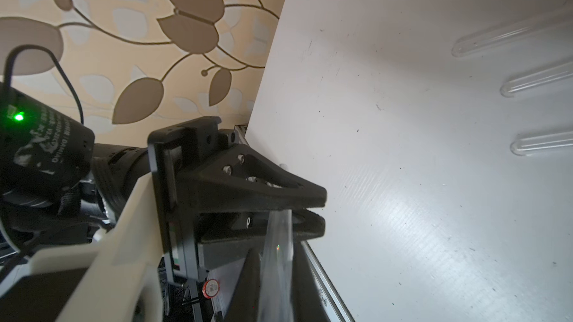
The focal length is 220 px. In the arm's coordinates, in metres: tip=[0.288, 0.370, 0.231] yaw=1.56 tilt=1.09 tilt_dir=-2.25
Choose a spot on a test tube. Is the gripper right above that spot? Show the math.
Test tube: pixel (494, 36)
Where the gripper would land: (455, 209)
Offset right in the image ≈ 0.041 m
Offset up in the image ≈ 0.150 m
Image right, in the arm's axes = (cos(yaw), sin(yaw)) = (cos(1.56), sin(1.56)) = (0.011, 1.000)
Image up, in the arm's axes = (-sin(yaw), cos(yaw)) = (-1.000, 0.011)
Move = offset right * image right + offset up * image up = 0.041 * (0.011, 1.000) + 0.150 * (-1.000, 0.011) = (-0.150, 0.043) m
New position = tip + move = (0.288, 0.370) + (-0.150, 0.043) = (0.138, 0.413) m
Distance to move = sqrt((-0.150)^2 + 0.043^2) = 0.156 m
Lined up (within 0.02 m)? 0.156 >= 0.02, so no
